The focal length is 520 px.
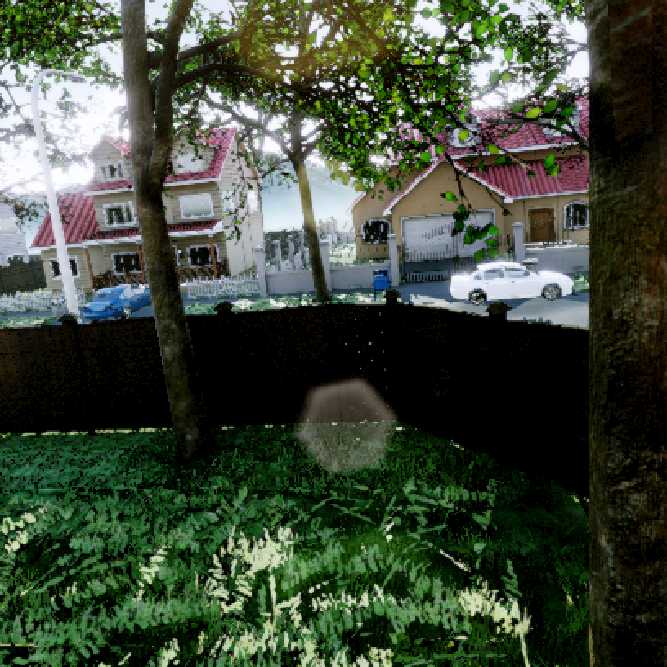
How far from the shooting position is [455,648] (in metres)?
5.62

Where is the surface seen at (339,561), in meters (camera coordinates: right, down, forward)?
(0.07, 2.67, 6.42)

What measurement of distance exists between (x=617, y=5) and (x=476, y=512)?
632 cm

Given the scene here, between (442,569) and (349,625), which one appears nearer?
(349,625)

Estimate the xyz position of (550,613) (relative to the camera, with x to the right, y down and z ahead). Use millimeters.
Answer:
(2341, 3003, 5902)

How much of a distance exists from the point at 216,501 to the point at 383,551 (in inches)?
110

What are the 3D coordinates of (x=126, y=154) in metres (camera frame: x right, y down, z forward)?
(-12.28, -10.70, 30.34)

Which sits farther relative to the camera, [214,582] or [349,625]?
[214,582]

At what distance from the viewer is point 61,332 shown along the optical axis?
36.2 feet

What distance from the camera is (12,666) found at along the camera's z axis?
5.80 m

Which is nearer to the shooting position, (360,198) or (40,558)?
(40,558)

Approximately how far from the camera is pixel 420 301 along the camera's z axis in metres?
22.0

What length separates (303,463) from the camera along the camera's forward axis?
30.0 feet

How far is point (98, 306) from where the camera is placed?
23689 mm

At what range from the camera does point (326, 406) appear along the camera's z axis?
10.6 meters

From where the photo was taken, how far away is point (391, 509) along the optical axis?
25.4 ft

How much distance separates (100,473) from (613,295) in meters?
9.27

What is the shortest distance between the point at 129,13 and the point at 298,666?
31.0 ft

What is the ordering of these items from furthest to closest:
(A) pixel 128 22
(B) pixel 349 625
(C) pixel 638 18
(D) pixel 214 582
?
(A) pixel 128 22
(D) pixel 214 582
(B) pixel 349 625
(C) pixel 638 18

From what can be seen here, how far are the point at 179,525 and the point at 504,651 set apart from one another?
436 cm

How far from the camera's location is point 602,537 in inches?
115

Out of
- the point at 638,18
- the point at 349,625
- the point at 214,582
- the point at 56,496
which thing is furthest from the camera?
the point at 56,496

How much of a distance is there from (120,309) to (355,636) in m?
21.2
